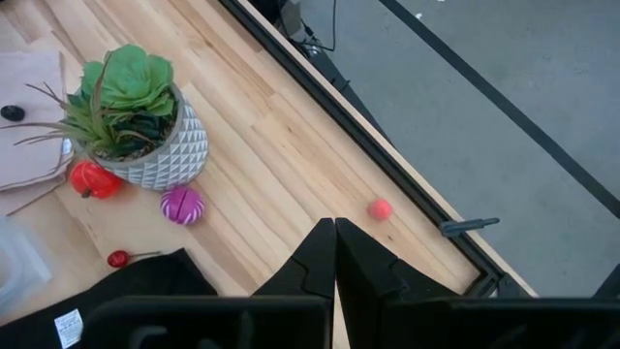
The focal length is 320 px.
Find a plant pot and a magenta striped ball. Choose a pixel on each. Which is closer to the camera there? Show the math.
Plant pot: at (154, 154), depth ≈ 34.5 cm
Magenta striped ball: at (182, 205), depth ≈ 41.4 cm
Comparison: 34.5 < 41.4
Closer: plant pot
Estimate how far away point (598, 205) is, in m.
1.434
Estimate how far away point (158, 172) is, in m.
0.380
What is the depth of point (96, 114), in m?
0.310
